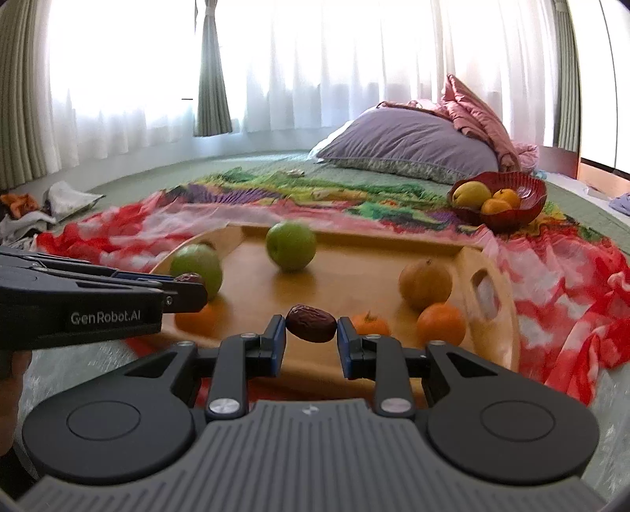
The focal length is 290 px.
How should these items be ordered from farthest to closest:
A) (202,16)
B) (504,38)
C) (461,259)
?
1. (202,16)
2. (504,38)
3. (461,259)

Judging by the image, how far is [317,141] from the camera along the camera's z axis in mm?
1706

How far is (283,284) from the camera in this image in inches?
12.46

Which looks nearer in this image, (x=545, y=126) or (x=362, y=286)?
(x=362, y=286)

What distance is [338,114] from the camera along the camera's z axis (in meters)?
1.591

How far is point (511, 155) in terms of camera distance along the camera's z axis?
0.814 m

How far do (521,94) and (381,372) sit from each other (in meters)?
1.862

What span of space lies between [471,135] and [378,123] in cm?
34.6

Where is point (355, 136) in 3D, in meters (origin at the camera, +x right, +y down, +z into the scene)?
(0.164, -0.424, 1.032)

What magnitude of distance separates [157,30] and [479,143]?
5.807 feet

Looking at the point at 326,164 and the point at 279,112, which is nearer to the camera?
the point at 326,164

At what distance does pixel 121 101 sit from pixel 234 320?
143.7cm

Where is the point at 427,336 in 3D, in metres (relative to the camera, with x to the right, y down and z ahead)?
(0.089, 0.066, 0.207)

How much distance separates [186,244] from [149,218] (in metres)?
0.290

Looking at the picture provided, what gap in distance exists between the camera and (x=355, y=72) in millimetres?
1456

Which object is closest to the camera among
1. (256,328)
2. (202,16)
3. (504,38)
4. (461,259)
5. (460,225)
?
(256,328)

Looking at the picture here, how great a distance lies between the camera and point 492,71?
120.8cm

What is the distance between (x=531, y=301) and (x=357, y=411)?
1.029 ft

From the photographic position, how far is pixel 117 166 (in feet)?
3.903

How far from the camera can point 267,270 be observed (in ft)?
1.131

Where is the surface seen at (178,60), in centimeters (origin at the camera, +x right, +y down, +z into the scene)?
(-82.8, -118.7, 141.1)

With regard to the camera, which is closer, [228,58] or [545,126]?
[545,126]

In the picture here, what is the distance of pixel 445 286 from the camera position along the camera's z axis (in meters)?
0.246
